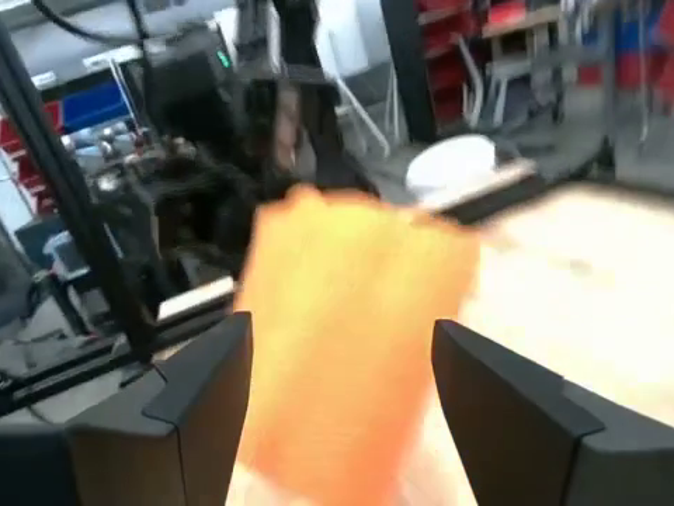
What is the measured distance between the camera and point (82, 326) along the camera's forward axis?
2.37 meters

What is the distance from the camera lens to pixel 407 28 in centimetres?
408.6

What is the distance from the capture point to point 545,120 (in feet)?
12.95

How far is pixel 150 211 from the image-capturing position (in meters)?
0.26

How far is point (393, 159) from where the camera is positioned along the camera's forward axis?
4.46 m

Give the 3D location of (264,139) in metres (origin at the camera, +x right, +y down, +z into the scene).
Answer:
(-0.042, -0.065, 0.262)

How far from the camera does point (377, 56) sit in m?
4.71

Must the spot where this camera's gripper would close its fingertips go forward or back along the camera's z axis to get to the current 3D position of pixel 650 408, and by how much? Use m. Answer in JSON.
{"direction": "forward", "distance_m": 0.249}

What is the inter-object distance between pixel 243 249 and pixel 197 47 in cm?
14.0

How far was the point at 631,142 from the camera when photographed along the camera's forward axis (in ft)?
10.34

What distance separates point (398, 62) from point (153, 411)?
4676 mm

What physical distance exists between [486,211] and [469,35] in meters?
3.70

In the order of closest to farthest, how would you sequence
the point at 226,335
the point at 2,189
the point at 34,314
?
the point at 226,335, the point at 34,314, the point at 2,189

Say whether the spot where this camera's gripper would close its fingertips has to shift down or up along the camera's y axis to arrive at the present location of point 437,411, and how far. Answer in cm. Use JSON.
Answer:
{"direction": "down", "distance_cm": 12.1}

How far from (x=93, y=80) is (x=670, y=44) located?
4.17m

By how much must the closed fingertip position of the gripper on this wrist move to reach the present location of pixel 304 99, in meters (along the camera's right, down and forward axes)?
(-0.022, -0.108, 0.153)

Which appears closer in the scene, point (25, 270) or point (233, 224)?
point (233, 224)

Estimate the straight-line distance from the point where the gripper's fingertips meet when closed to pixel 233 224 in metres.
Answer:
0.18

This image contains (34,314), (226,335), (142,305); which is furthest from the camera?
(34,314)

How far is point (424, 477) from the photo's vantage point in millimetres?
354

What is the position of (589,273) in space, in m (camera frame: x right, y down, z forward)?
(0.285, 0.023, 0.538)

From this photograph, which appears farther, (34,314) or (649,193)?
(34,314)

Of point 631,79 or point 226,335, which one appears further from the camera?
point 631,79

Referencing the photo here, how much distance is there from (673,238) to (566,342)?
227mm

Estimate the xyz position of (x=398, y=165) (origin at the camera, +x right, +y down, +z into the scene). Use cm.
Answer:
(54.8, -80.1, 421.7)

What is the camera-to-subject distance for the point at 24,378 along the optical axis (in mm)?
635

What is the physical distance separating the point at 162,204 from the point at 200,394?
0.722ft
